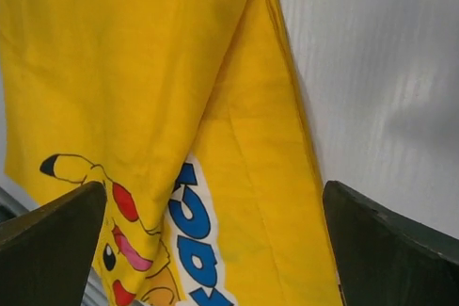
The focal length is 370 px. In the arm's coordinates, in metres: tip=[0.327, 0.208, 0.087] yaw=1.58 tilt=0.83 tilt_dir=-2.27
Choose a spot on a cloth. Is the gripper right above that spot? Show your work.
Cloth: pixel (150, 86)
Spot straight below the gripper: (295, 139)
Gap right in the image ≈ -0.114 m
Gap up in the image ≈ 0.011 m
Image right, in the arm's axes = (cos(yaw), sin(yaw)) = (cos(1.58), sin(1.58)) = (-0.009, 1.000)
Image up, in the arm's axes = (-sin(yaw), cos(yaw)) = (-1.000, -0.009)
Move = gap right × image right + gap up × image up = -0.114 × (-0.009, 1.000) + 0.011 × (-1.000, -0.009) = (-0.010, -0.114) m
Goal = tip + move = (0.327, 0.208) + (-0.010, -0.114) = (0.317, 0.094) m
Distance to move = √((-0.010)² + (-0.114)²) = 0.114 m
Lined up (within 0.02 m)? 0.114 ≥ 0.02, so no
